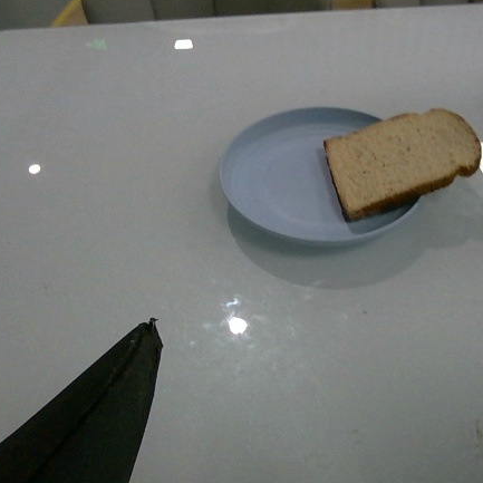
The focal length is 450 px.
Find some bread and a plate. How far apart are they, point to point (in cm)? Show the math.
Bread: at (404, 156), depth ≈ 40.5 cm
Plate: at (276, 179), depth ≈ 44.9 cm
Gap across the image ≈ 11.9 cm
Depth gap = 44.9 - 40.5 = 4.4 cm
Distance = √(gap across the image² + depth gap²) = √(11.9² + 4.4²) = 12.7 cm
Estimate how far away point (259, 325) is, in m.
0.337
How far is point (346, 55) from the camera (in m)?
0.644
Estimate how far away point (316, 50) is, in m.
0.657
